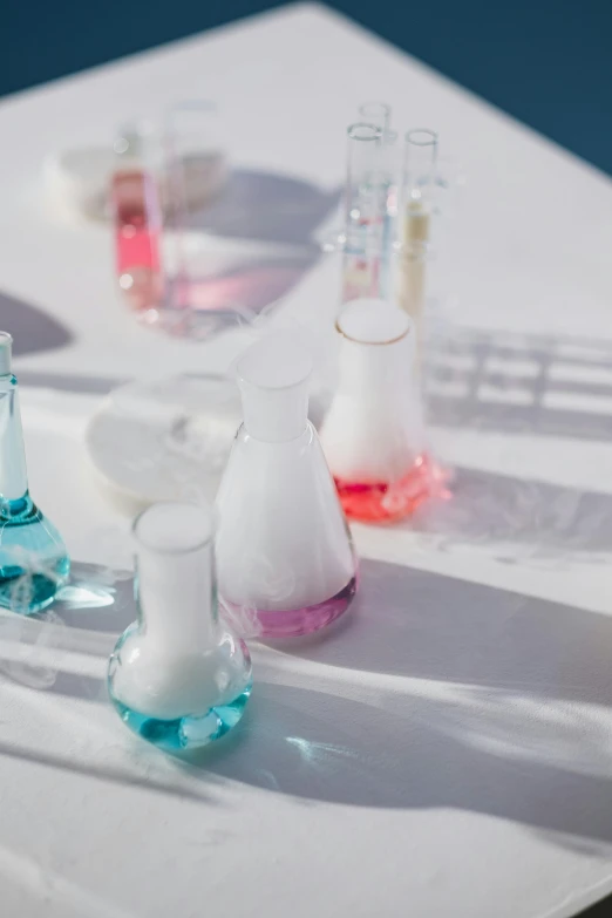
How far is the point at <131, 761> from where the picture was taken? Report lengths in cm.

86.8 centimeters

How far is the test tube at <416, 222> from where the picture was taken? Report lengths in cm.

105.1 centimeters

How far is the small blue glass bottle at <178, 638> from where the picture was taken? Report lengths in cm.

85.0 centimeters

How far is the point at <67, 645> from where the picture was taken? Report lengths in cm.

92.5 centimeters

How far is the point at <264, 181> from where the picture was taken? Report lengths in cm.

135.1 centimeters

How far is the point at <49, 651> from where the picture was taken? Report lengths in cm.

92.2 centimeters

